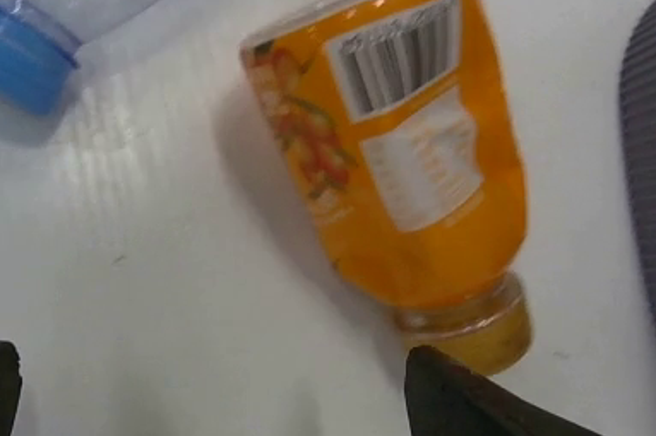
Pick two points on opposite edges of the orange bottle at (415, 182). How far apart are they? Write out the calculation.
Physical size: about 5.9 cm
Edges: (316, 225), (514, 140)
Apparent size = sqrt((514 - 316)^2 + (225 - 140)^2) = 215 px
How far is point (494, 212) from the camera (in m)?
0.18
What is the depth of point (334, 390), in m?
0.22
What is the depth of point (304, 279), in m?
0.22
